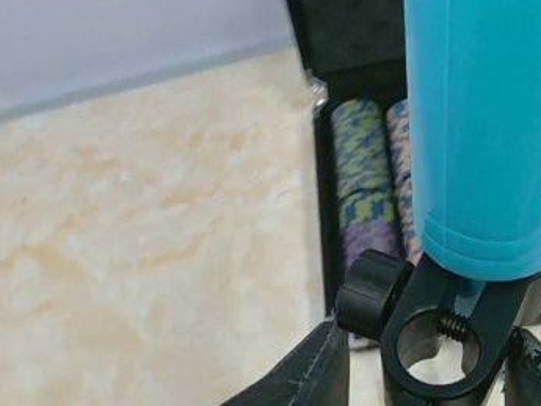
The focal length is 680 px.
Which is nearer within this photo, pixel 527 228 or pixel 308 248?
pixel 527 228

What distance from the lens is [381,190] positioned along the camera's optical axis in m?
0.484

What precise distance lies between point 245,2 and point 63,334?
32.1cm

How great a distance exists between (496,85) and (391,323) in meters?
0.052

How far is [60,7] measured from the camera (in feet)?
2.064

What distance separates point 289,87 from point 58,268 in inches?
9.52

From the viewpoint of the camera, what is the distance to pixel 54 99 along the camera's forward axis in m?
0.693

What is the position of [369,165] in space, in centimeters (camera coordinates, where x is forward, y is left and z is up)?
(49.3, -7.2, 2.7)

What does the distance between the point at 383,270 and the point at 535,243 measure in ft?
0.102

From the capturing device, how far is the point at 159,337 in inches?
20.57

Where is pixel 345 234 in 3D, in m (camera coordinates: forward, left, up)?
(0.472, -0.053, -0.022)

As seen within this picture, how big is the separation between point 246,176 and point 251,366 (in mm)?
165

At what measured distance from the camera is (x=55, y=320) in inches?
21.94

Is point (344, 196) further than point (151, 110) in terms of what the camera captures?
No

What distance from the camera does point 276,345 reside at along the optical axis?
490 mm

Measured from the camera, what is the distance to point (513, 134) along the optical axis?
0.317 feet

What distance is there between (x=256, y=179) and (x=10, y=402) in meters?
0.244

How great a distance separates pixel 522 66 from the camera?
88 millimetres

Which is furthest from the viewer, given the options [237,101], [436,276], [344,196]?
[237,101]

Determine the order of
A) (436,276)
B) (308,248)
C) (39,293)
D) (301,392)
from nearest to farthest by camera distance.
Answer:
1. (301,392)
2. (436,276)
3. (308,248)
4. (39,293)

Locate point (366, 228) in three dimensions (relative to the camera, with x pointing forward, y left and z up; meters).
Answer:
(0.464, -0.066, -0.017)

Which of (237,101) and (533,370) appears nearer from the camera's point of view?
(533,370)

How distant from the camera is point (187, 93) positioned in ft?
2.126
